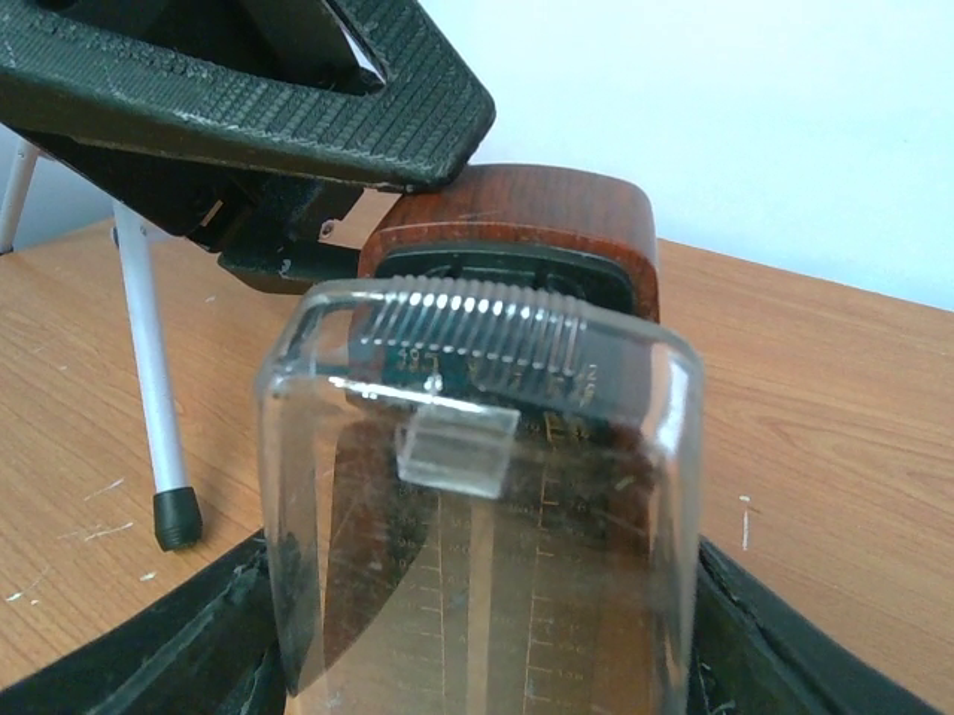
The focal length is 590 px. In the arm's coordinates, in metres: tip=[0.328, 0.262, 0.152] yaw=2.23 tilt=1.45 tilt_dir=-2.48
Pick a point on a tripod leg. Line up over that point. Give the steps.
Tripod leg: at (176, 514)
Where the gripper would land: (485, 553)
Error right in the image ≈ -0.138 m
Error up in the image ≈ 0.109 m
Image right, in the arm's axes = (cos(yaw), sin(yaw)) = (cos(2.23), sin(2.23)) = (-0.612, 0.790)
Image up, in the arm's axes = (-sin(yaw), cos(yaw)) = (-0.790, -0.612)
Move = error right × image right + error up × image up = -0.138 × (-0.612, 0.790) + 0.109 × (-0.790, -0.612) = (-0.002, -0.176) m
New position = tip + move = (0.328, 0.262) + (-0.002, -0.176) = (0.326, 0.086) m
Length of the move = √((-0.002)² + (-0.176)²) = 0.176 m
Already lined up (within 0.02 m)? 0.176 ≥ 0.02, so no
